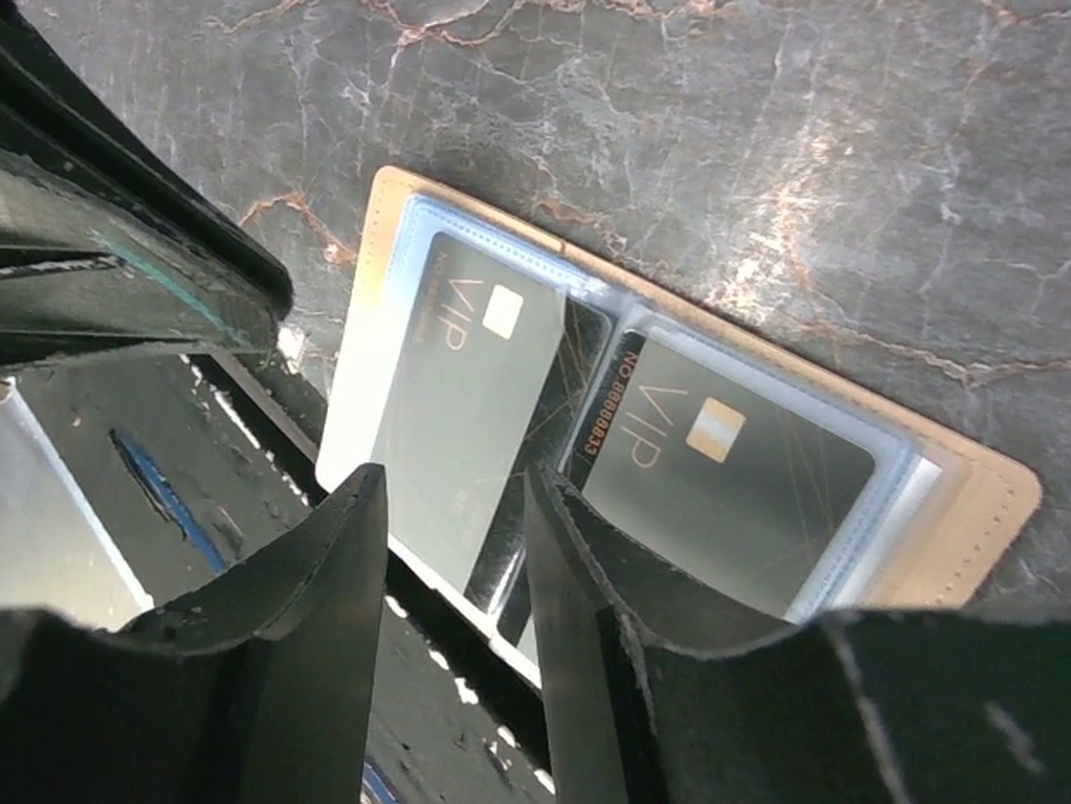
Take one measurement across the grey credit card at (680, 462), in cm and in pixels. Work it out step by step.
True span ~ 5.3 cm
Edges: (589, 415), (830, 539)
Apparent span = sqrt((830 - 589)**2 + (539 - 415)**2) = 271 px
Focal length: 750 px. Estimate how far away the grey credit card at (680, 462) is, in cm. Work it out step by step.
Distance = focal length * true span / apparent span = 750 * 5.3 / 271 = 14.7 cm
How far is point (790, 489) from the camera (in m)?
0.140
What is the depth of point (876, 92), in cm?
13.0
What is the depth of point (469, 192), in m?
0.193
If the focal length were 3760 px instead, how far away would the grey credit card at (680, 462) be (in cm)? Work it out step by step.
Distance = focal length * true span / apparent span = 3760 * 5.3 / 271 = 73.5 cm
